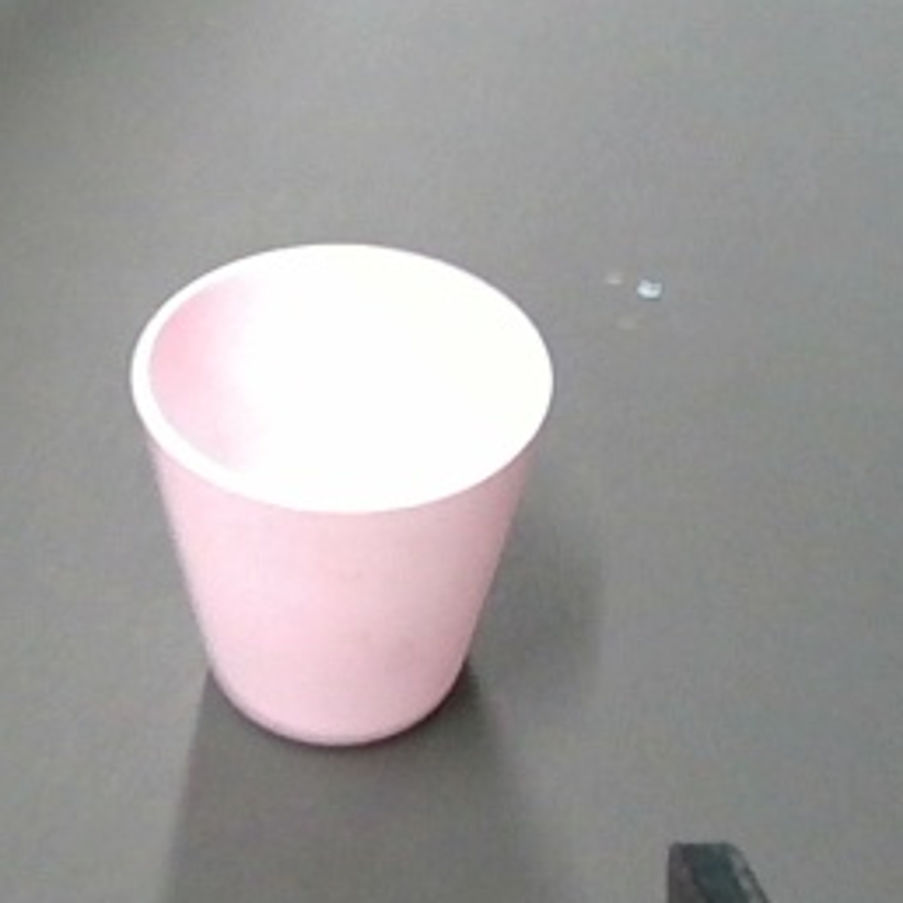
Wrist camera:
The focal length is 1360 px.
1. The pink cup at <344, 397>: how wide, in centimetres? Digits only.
6.8
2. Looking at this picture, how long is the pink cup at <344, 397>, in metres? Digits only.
0.098
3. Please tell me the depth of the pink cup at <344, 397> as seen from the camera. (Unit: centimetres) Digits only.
29.0
